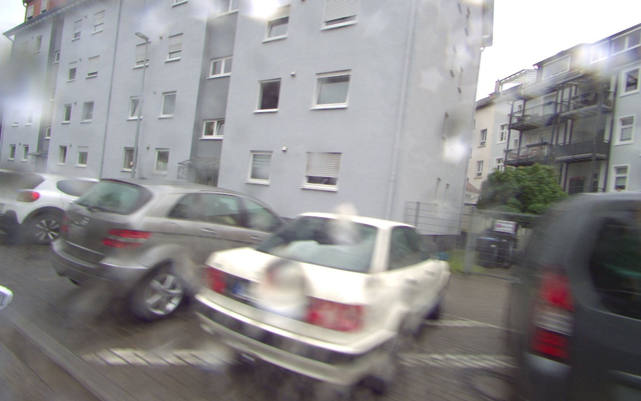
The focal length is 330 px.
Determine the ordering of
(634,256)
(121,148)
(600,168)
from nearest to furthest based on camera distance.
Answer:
(634,256)
(121,148)
(600,168)

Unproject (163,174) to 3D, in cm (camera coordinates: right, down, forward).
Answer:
(-788, -169, 1638)

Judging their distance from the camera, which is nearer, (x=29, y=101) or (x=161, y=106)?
(x=161, y=106)

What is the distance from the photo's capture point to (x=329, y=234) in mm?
4215

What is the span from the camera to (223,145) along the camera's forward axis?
1410 centimetres

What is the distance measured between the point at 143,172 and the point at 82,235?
15062mm

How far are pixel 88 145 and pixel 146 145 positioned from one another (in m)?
6.17

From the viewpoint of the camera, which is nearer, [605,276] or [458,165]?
[605,276]

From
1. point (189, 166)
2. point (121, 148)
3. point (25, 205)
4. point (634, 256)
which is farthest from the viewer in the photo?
point (121, 148)

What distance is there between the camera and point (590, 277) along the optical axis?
1860 mm

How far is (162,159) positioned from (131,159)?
3.97 meters

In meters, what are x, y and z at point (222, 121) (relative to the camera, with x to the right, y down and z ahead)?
(-5.01, -4.24, 16.62)

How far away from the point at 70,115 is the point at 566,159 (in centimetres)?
3537

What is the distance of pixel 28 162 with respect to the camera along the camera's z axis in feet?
82.9

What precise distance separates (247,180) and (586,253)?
40.4 feet

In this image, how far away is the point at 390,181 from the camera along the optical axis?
10.1 m

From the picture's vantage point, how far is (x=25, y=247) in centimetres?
649

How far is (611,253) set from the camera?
1.84 meters

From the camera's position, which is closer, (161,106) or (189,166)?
(189,166)

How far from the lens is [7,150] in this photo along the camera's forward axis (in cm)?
2764

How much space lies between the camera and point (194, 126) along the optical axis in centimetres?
1522

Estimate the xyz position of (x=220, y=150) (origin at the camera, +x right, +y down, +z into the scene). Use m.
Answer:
(-4.48, -2.53, 14.62)

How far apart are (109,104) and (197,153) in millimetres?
8488
